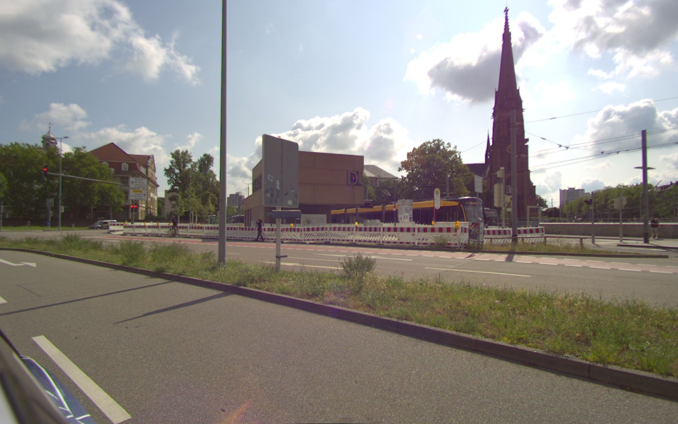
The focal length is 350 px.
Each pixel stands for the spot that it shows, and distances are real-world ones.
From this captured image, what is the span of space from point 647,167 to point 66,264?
3155 centimetres

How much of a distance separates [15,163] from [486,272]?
100 m

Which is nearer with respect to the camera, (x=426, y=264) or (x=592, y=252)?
(x=426, y=264)

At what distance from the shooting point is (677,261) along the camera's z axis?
12.5 m

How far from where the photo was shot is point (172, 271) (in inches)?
347

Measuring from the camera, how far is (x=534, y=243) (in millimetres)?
19214

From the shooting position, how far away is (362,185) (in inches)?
1341

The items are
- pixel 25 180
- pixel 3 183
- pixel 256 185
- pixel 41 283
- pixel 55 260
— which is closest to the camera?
pixel 41 283

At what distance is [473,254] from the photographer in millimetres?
14731

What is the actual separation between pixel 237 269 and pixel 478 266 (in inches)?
296

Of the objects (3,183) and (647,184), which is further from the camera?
(3,183)

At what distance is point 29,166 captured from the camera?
3046 inches

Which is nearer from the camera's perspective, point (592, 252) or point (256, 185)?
point (592, 252)

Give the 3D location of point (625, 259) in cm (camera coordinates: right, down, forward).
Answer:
(1079, 175, 1305)

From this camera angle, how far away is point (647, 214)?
2249 centimetres

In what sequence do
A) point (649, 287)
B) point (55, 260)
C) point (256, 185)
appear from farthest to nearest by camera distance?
1. point (256, 185)
2. point (55, 260)
3. point (649, 287)

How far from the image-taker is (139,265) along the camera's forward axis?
1032cm

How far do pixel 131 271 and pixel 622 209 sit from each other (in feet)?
100

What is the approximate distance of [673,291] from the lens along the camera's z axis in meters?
7.36

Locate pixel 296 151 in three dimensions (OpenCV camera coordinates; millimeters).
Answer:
(-919, -1426, 8719)

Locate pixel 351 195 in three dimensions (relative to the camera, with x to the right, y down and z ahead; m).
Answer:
(1.74, -1.45, 33.70)

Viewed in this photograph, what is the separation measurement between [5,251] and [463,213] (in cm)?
2948

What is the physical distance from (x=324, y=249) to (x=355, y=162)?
56.0ft
